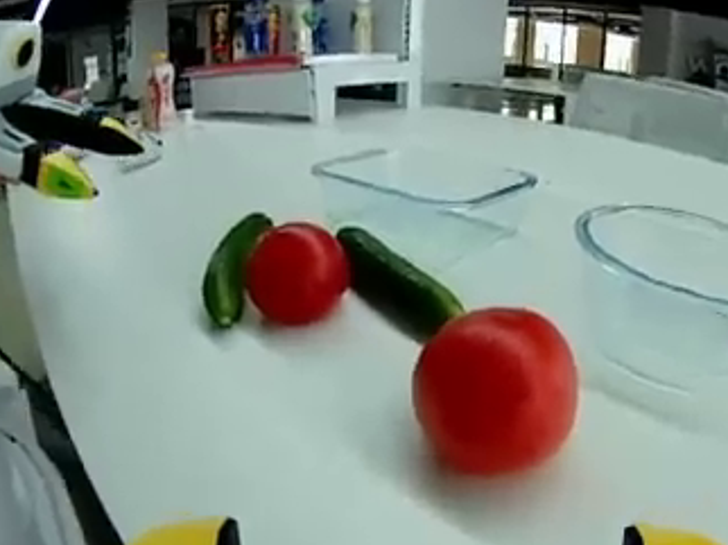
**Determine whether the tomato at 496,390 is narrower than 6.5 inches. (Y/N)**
Y

